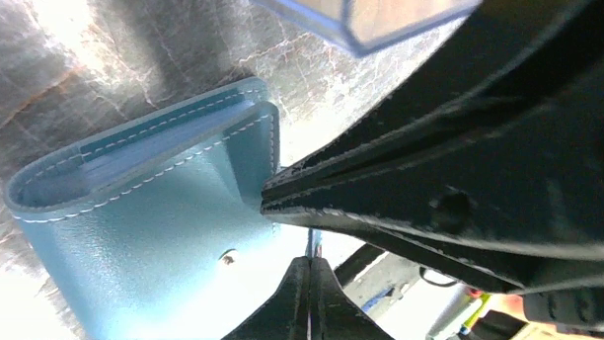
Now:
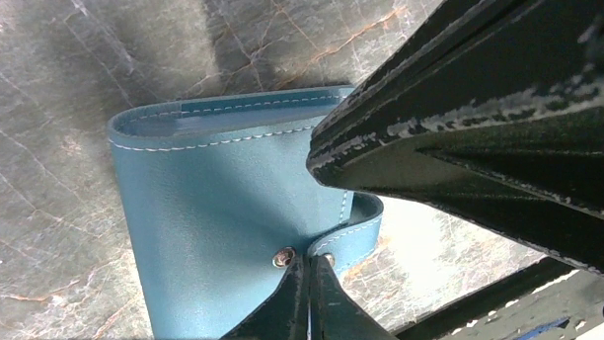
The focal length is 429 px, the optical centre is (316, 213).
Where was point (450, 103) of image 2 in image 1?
moved
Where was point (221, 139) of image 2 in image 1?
moved
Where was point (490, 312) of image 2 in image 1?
hidden
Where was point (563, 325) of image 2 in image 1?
[389, 293]
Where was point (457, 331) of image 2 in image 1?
hidden
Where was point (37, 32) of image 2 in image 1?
out of view
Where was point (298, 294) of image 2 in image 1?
on the gripper
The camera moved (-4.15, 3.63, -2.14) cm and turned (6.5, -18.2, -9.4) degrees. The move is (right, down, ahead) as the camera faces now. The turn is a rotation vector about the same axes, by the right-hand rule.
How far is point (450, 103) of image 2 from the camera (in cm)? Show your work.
Same point in image 1: it moved, so can't triangulate
Estimated depth ≈ 6.0 cm
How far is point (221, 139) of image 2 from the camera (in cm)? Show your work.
Same point in image 1: it moved, so can't triangulate
Estimated depth ≈ 11.6 cm
